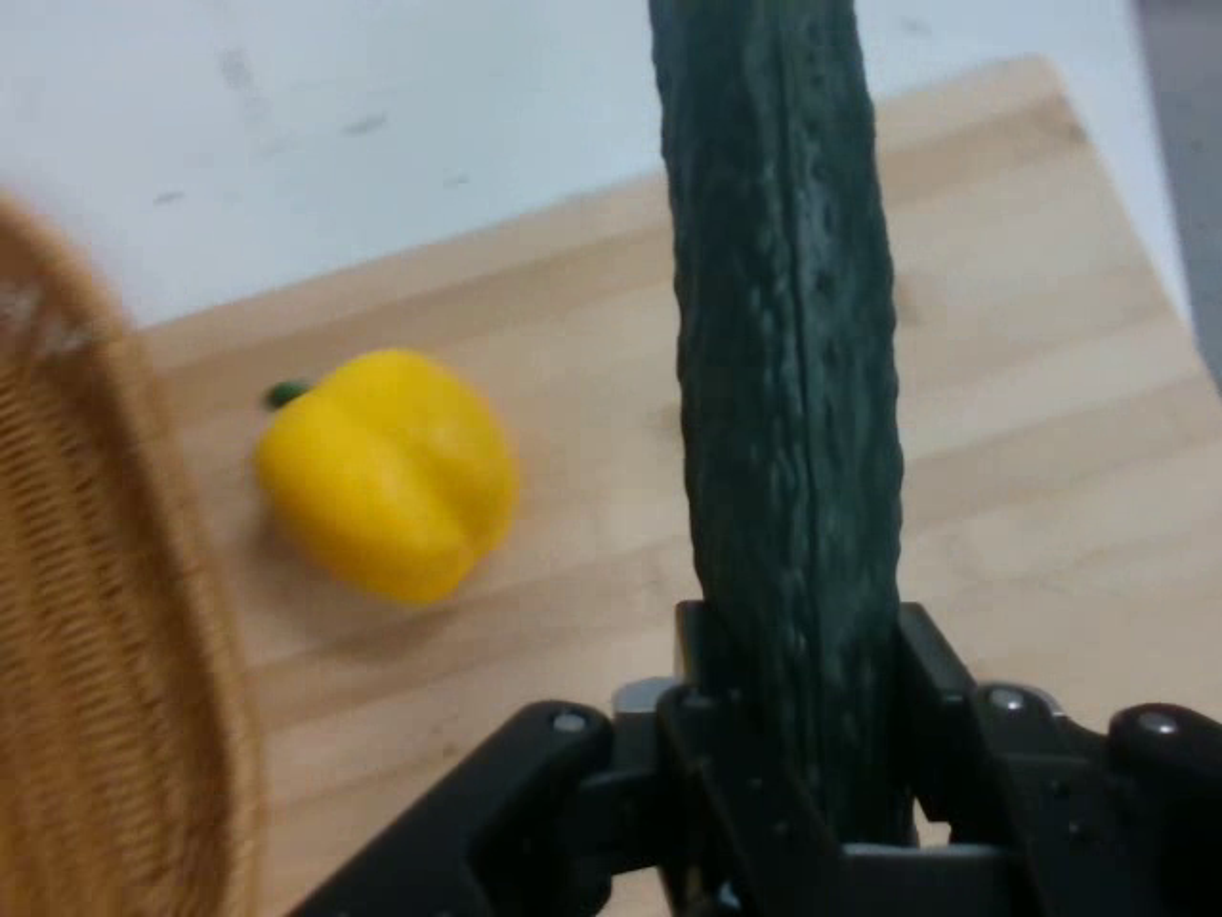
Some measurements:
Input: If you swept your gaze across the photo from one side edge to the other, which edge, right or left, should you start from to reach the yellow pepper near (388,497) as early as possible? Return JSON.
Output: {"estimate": "left"}
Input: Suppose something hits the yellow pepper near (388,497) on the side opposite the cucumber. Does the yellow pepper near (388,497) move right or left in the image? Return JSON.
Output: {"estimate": "right"}
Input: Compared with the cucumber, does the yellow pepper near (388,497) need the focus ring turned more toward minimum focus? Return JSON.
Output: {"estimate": "no"}
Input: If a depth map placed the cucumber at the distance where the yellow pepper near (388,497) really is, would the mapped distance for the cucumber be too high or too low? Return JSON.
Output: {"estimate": "too high"}
